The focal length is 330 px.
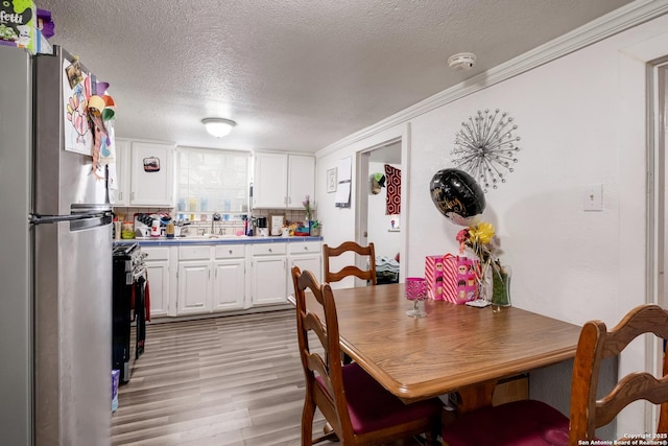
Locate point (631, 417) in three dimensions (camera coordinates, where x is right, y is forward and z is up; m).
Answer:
(1.24, 1.35, -0.81)

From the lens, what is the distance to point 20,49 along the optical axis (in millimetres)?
862

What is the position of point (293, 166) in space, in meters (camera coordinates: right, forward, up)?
(-0.56, 4.57, 0.79)

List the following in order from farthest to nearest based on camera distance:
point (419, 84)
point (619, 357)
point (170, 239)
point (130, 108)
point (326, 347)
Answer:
point (170, 239), point (130, 108), point (419, 84), point (619, 357), point (326, 347)

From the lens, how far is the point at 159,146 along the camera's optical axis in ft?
13.0

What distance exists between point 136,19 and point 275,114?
143cm

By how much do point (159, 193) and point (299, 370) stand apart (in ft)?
9.09

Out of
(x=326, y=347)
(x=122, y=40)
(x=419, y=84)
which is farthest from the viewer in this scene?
(x=419, y=84)

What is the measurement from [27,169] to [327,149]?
3.57 meters

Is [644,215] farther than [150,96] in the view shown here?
No

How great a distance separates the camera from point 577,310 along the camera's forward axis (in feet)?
5.05

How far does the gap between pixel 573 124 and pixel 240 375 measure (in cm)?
267

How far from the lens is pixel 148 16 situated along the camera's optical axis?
146 cm

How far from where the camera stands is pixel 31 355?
0.91 metres

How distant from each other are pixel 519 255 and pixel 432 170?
0.90 metres

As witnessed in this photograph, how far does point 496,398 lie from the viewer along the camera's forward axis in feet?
5.07

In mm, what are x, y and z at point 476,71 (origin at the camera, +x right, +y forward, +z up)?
(858, 1964, 911)

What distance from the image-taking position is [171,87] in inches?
88.7

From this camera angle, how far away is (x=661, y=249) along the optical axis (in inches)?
51.7

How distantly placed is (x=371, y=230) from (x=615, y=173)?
4.00 meters

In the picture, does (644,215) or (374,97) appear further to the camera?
(374,97)

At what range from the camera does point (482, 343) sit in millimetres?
1255

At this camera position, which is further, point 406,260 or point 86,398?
point 406,260
